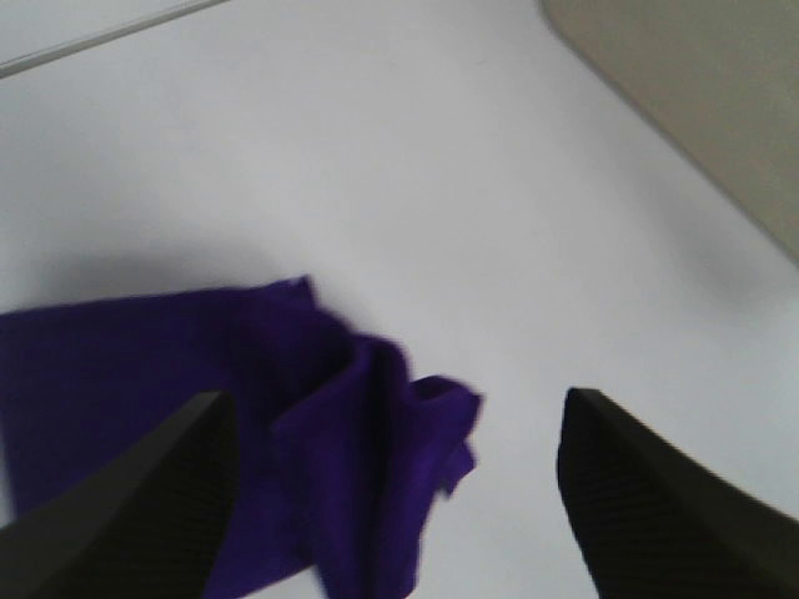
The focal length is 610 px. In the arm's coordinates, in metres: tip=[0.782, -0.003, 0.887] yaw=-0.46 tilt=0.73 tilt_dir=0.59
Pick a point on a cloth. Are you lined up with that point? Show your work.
Cloth: at (351, 448)
Going straight down, the gripper lands at: (235, 433)
Error right in the picture ≈ 0.051 m
Error up in the picture ≈ -0.006 m
Picture right, in the arm's axes = (cos(yaw), sin(yaw)) = (cos(-0.46), sin(-0.46)) = (0.896, -0.444)
Picture up, in the arm's axes = (-sin(yaw), cos(yaw)) = (0.444, 0.896)
Move = error right · picture right + error up · picture up = 0.051 · (0.896, -0.444) + (-0.006) · (0.444, 0.896) = (0.043, -0.028) m
New position = tip + move = (0.782, -0.003) + (0.043, -0.028) = (0.825, -0.031) m
Length of the move = √(0.043² + (-0.028)²) = 0.051 m
Lined up (within 0.02 m)? 0.051 ≥ 0.02, so no
